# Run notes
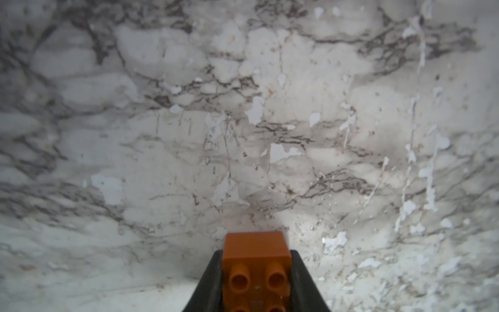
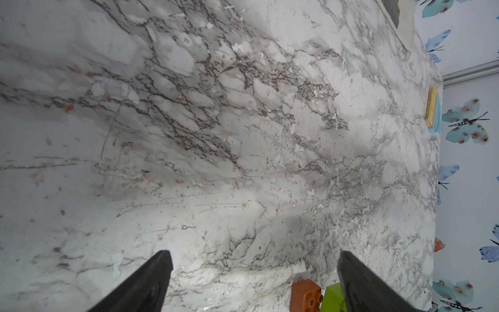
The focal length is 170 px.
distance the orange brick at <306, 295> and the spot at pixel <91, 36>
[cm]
Approx. 28.9cm
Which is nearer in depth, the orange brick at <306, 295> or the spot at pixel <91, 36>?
The spot at pixel <91, 36>
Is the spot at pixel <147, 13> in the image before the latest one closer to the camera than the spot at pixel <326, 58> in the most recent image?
Yes
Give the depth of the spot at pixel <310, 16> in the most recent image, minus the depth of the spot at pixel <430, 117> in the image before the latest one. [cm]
13.1cm
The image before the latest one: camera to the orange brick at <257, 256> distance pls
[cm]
Approx. 7.9cm
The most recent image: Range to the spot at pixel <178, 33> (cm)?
Approx. 14.1cm
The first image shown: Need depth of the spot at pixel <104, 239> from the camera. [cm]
Approx. 9.0cm
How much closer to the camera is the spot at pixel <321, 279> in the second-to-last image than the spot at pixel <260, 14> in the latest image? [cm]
8.0cm
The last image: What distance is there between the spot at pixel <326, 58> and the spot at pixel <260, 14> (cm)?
Approx. 11.4cm
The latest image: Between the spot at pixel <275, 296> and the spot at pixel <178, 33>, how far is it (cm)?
Approx. 26.0cm
